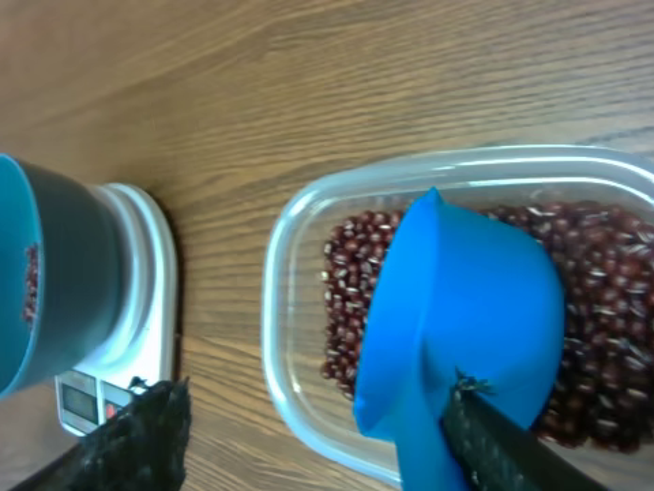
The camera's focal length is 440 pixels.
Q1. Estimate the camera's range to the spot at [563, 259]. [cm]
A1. Approximately 16 cm

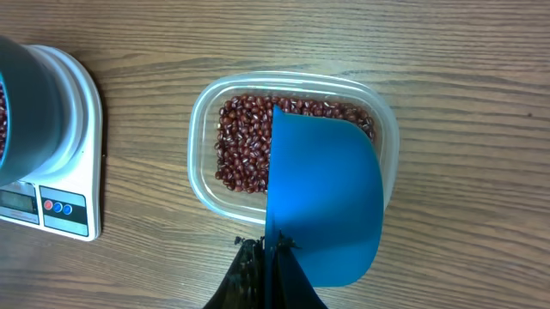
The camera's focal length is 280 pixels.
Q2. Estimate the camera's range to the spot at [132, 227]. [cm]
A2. Approximately 33 cm

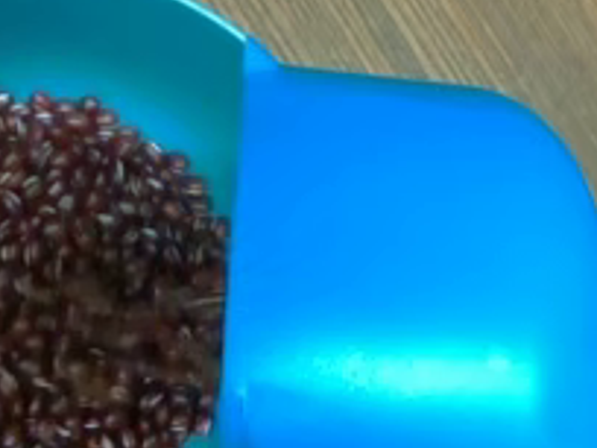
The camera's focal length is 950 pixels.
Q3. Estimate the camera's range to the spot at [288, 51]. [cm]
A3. Approximately 35 cm

